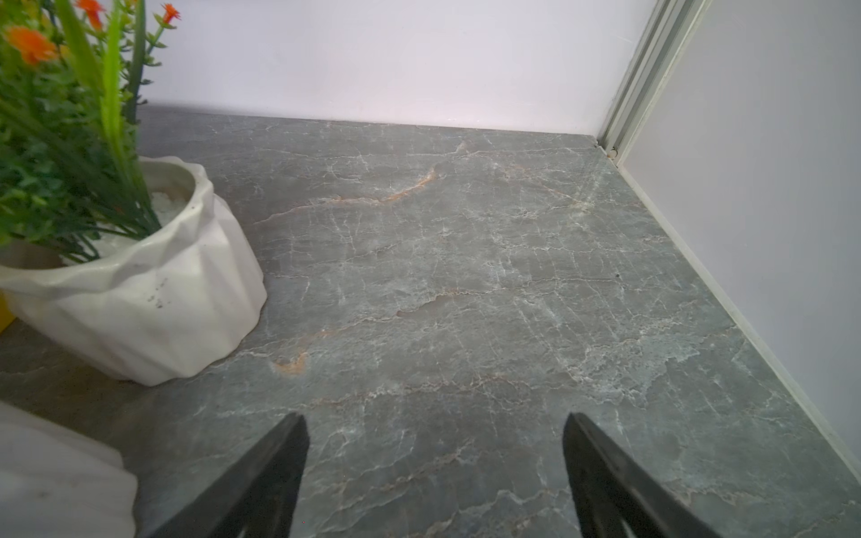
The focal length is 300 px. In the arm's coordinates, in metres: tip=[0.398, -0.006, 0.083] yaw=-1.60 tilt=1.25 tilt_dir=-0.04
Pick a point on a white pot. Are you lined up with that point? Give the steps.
White pot: pixel (76, 496)
Going straight down, the gripper lands at: (427, 484)
Error right in the image ≈ -0.124 m
Error up in the image ≈ -0.013 m
Image right, in the arm's axes = (cos(yaw), sin(yaw)) = (cos(-1.60), sin(-1.60)) = (-0.029, -1.000)
Image up, in the arm's axes = (-sin(yaw), cos(yaw)) = (1.000, -0.029)
Move = error right × image right + error up × image up = -0.124 × (-0.029, -1.000) + (-0.013) × (1.000, -0.029) = (-0.009, 0.124) m
New position = tip + move = (0.398, -0.006) + (-0.009, 0.124) = (0.389, 0.118) m
Distance to move = √((-0.009)² + 0.124²) = 0.124 m
Lined up (within 0.02 m)? 0.124 ≥ 0.02, so no
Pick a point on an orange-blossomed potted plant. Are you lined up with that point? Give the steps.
Orange-blossomed potted plant: pixel (132, 275)
Going straight down, the gripper lands at: (427, 484)
Error right in the image ≈ -0.127 m
Error up in the image ≈ 0.051 m
Image right, in the arm's axes = (cos(yaw), sin(yaw)) = (cos(-1.60), sin(-1.60)) = (-0.029, -1.000)
Image up, in the arm's axes = (-sin(yaw), cos(yaw)) = (1.000, -0.029)
Move = error right × image right + error up × image up = -0.127 × (-0.029, -1.000) + 0.051 × (1.000, -0.029) = (0.055, 0.126) m
New position = tip + move = (0.398, -0.006) + (0.055, 0.126) = (0.453, 0.120) m
Distance to move = √(0.055² + 0.126²) = 0.137 m
Lined up (within 0.02 m)? 0.137 ≥ 0.02, so no
